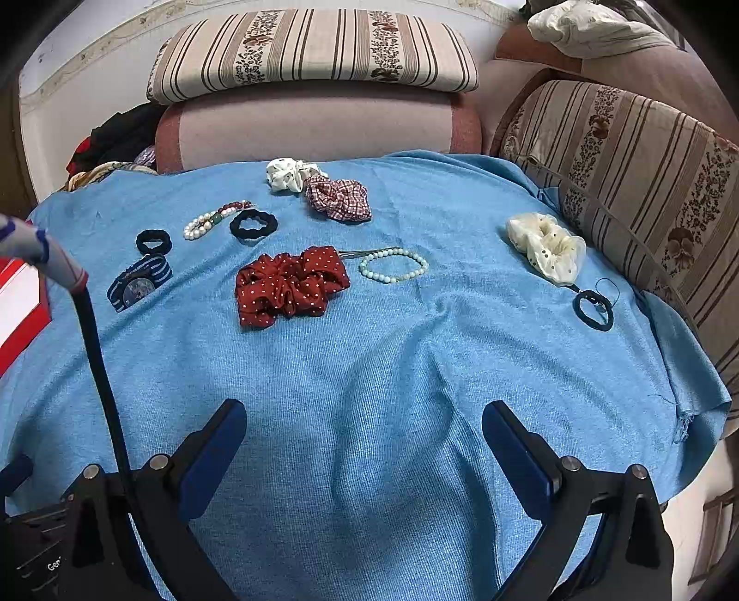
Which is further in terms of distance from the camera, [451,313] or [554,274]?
[554,274]

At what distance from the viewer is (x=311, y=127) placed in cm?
49.3

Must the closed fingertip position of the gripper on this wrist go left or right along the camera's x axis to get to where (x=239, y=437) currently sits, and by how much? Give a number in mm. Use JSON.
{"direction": "left", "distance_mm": 50}

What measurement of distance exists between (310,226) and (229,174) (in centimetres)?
27.3

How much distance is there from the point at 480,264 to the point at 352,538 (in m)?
0.28

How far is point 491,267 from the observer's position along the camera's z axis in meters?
0.28

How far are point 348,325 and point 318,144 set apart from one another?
493 millimetres

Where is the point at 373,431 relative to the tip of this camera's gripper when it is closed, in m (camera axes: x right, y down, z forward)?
(0.004, 0.029, 0.028)

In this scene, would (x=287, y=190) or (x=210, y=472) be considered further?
(x=287, y=190)

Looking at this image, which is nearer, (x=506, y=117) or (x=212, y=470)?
(x=212, y=470)

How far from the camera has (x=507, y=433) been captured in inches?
3.26

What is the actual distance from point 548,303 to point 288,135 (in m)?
0.57

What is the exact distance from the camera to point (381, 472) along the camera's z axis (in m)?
0.14

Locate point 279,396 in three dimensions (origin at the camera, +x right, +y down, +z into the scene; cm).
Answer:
(-5.5, 5.0, 17.2)

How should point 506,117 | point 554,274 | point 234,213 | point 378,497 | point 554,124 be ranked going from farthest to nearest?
point 506,117, point 554,124, point 234,213, point 554,274, point 378,497

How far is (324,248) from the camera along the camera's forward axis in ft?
0.78

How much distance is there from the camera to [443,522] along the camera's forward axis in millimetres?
121

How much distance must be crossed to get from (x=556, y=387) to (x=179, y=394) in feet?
0.91

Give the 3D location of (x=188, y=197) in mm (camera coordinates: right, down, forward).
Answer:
(-285, -196, 361)

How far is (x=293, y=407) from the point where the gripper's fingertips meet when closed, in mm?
63

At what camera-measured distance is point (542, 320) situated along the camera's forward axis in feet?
0.77

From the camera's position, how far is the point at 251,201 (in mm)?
343

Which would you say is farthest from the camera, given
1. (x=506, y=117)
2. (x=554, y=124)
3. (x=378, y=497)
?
(x=506, y=117)

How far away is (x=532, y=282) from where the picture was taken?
26.3 centimetres

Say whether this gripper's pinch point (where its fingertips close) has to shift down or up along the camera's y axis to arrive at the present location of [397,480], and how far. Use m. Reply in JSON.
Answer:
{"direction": "down", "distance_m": 0.053}

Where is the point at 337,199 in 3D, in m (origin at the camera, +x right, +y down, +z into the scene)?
(-0.030, -0.134, 0.296)

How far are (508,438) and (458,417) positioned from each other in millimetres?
75
